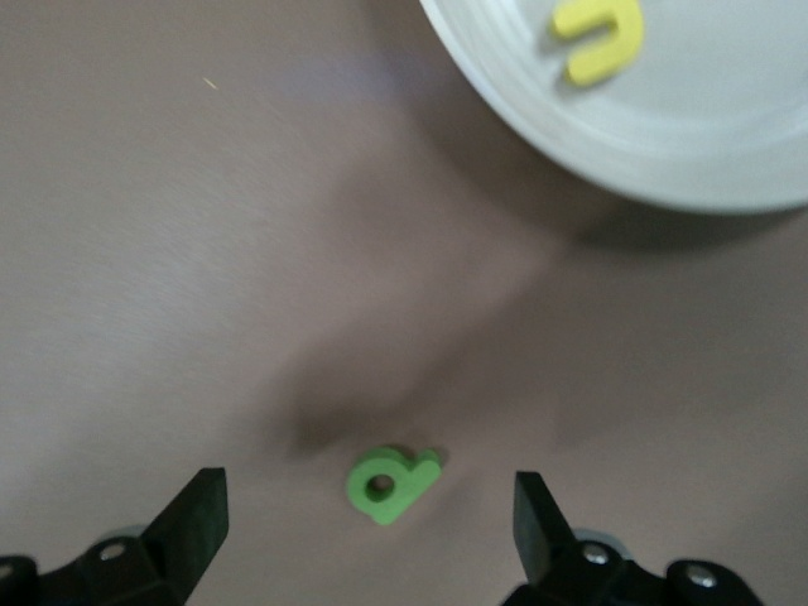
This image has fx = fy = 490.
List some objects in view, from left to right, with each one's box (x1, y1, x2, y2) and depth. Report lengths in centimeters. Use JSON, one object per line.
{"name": "green letter toy", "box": [346, 447, 442, 525], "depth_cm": 17.4}
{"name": "white plate", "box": [422, 0, 808, 212], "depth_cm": 15.1}

